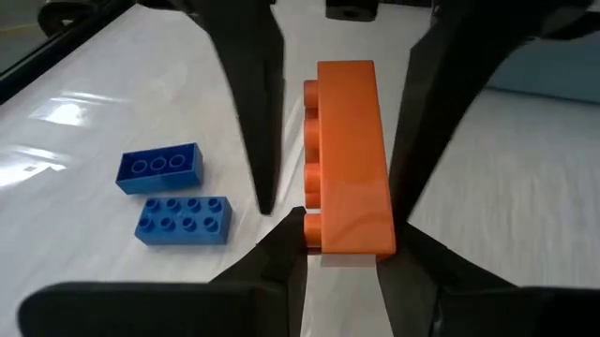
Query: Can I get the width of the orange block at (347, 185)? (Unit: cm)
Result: Around 2.4cm, I'd say.
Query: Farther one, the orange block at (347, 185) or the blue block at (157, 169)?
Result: I'd go with the blue block.
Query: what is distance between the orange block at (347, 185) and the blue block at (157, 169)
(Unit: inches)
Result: Close to 8.4in.
